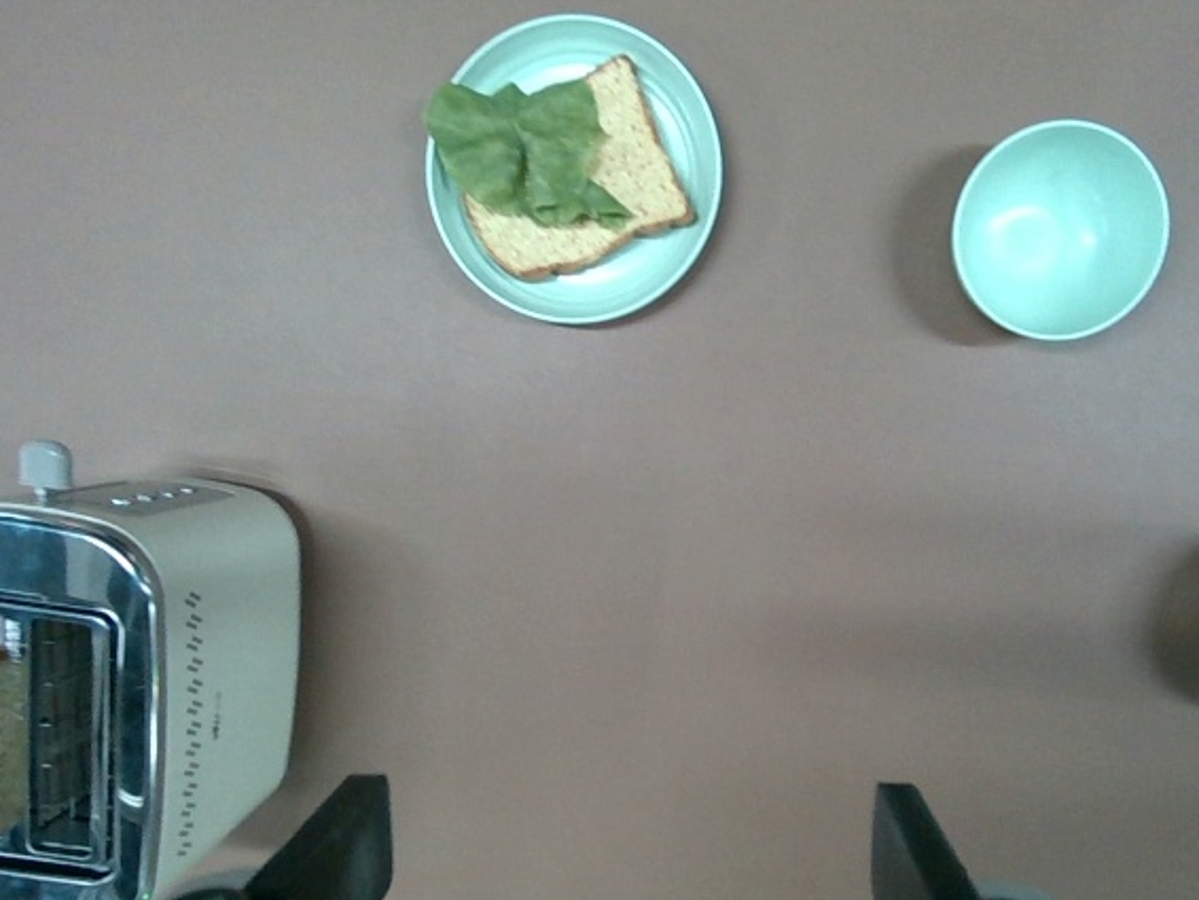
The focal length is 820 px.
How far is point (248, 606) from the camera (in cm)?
53.0
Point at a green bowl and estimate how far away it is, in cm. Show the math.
Pixel: (1062, 212)
Opposite edges: (1060, 121), (1060, 339)
Apparent size = 339 - 121 = 218 px
Physical size ~ 13.6 cm
Depth = focal length * physical size / apparent size = 820 * 13.6 / 218 = 51.2 cm
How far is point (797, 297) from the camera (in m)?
0.580
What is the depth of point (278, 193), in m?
0.581
